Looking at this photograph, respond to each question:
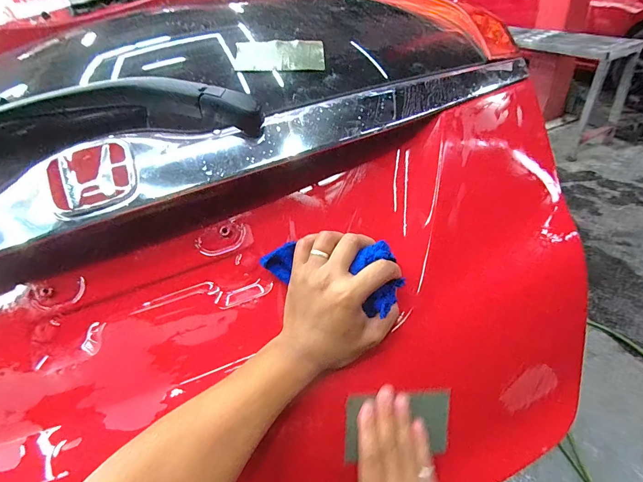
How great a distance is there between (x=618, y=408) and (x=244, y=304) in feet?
5.273

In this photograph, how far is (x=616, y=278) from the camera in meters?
1.702

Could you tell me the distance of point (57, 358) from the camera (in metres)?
0.390

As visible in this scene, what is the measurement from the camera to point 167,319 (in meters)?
0.405

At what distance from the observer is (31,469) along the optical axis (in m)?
0.367

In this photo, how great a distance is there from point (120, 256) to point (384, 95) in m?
0.373

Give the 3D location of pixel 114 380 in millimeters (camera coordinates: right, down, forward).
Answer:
(-229, 155, 389)

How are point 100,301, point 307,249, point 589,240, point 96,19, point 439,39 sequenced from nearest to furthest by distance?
point 307,249, point 100,301, point 439,39, point 96,19, point 589,240

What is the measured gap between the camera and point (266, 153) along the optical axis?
397 mm

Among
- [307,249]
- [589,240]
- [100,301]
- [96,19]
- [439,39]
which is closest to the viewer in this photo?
[307,249]

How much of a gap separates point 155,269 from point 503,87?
531 millimetres

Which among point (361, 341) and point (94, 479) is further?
point (361, 341)

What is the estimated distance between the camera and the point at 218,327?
1.321 ft

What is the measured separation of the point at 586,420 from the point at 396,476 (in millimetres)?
1384

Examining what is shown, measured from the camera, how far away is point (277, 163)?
0.401 meters

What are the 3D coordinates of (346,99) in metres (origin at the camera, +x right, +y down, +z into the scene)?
(0.031, -0.174, 0.434)

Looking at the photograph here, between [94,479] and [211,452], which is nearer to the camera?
[94,479]

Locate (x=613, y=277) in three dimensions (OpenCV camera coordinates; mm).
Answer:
(1457, 182, 1708)

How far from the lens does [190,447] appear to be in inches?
10.32

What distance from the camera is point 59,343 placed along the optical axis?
40.2cm

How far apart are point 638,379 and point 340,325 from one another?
168.0 centimetres

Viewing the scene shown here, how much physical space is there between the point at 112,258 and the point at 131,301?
5.5 cm
